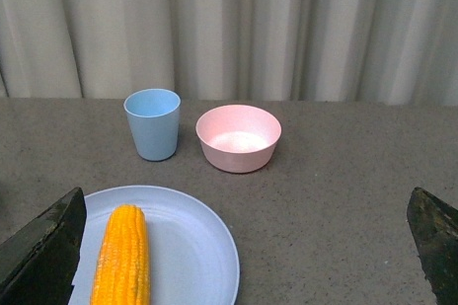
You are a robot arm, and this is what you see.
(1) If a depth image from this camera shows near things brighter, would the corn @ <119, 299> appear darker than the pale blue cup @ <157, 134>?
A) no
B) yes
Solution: A
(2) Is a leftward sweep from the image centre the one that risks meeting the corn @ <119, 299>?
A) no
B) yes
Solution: B
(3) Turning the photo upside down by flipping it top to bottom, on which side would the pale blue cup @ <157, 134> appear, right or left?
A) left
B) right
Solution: A
